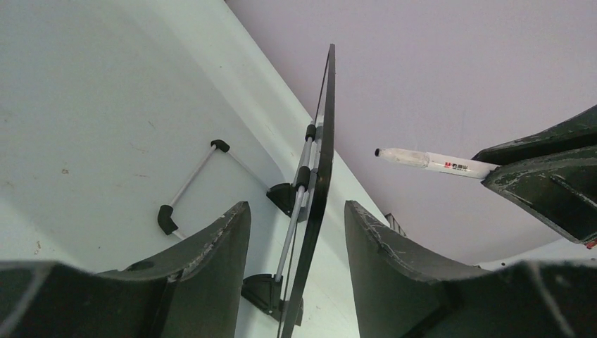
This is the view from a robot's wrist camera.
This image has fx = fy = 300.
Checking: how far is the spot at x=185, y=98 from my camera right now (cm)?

38.6 cm.

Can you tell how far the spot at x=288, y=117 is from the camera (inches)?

25.2 in.

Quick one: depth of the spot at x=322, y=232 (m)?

0.488 m.

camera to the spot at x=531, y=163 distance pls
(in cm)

17.2 cm.

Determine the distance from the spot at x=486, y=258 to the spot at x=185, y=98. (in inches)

34.3 in.

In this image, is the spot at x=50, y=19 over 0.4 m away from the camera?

No.

